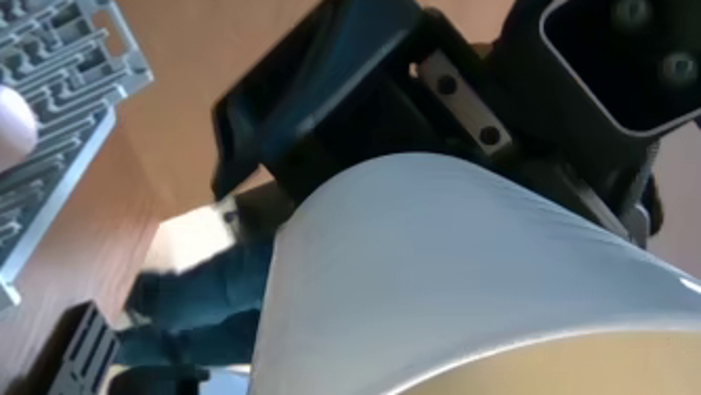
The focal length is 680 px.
**Question:** the depth at the surface at (110, 206)?
(a) 373 mm
(b) 821 mm
(c) 251 mm
(d) 553 mm
**Answer:** b

**Question:** the depth at the surface at (22, 5)?
(a) 734 mm
(b) 218 mm
(c) 1347 mm
(d) 400 mm
**Answer:** a

**Question:** the depth at the surface at (435, 85)?
(a) 136 mm
(b) 201 mm
**Answer:** b

**Question:** the depth at the surface at (85, 28)?
(a) 273 mm
(b) 1344 mm
(c) 790 mm
(d) 464 mm
**Answer:** c

**Question:** the depth at the surface at (45, 215)?
(a) 590 mm
(b) 5587 mm
(c) 1248 mm
(d) 2641 mm
**Answer:** a

**Question:** the depth at the surface at (141, 389)?
(a) 2217 mm
(b) 1008 mm
(c) 458 mm
(d) 208 mm
**Answer:** c

**Question:** If you stretched a string from the surface at (435, 85) straight to the surface at (110, 206), how long would it be?
(a) 438 mm
(b) 702 mm
(c) 1124 mm
**Answer:** b

